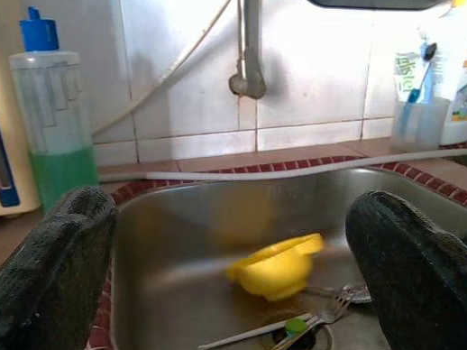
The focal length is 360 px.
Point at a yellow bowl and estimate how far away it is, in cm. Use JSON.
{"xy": [277, 265], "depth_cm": 41.6}
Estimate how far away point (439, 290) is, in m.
0.066
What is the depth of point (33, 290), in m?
0.060
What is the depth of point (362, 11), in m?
0.542
